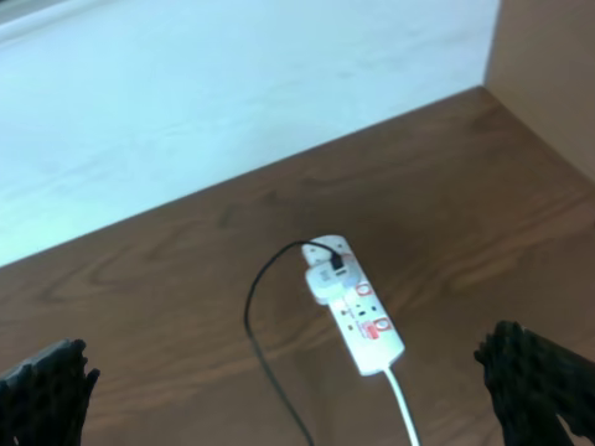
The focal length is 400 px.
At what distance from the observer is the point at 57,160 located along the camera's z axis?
59.6 centimetres

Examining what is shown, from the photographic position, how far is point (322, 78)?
0.666 meters

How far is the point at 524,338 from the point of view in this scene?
0.268ft

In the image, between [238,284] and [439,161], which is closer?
[238,284]

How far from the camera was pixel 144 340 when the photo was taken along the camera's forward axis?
1.954 ft

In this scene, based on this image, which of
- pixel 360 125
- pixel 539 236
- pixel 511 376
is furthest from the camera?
pixel 360 125

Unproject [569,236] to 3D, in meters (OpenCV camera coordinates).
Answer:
(0.390, 0.019, 0.598)

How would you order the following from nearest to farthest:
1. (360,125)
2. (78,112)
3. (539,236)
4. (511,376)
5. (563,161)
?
(511,376) → (78,112) → (539,236) → (563,161) → (360,125)

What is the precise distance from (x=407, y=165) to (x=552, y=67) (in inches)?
9.94

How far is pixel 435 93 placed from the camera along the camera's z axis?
0.786 metres

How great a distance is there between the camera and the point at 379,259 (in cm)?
61.9

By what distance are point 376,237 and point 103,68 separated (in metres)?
0.464

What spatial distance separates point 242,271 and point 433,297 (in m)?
0.286

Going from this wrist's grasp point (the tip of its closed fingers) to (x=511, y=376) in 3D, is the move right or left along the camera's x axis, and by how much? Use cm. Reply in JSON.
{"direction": "right", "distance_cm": 4.8}

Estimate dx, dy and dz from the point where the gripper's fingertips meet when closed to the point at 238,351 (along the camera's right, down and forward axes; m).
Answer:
(-0.078, 0.147, 0.470)

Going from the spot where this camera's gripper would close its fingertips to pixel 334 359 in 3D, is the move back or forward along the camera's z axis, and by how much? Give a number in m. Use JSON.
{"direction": "forward", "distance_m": 0.446}

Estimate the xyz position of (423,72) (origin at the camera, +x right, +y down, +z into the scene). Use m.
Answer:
(0.226, -0.272, 0.737)

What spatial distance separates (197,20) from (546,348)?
0.564 m

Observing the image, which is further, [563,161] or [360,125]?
[360,125]

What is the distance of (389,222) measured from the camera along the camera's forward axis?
654 millimetres

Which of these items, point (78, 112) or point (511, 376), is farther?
point (78, 112)

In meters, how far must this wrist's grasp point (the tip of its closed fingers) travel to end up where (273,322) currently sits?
0.501

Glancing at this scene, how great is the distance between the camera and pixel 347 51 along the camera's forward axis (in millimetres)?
646

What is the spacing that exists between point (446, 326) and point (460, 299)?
0.150 ft

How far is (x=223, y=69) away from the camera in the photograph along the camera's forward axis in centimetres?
59.0

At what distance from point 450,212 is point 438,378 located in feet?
0.856

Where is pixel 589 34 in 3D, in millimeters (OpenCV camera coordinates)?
(384, -250, 550)
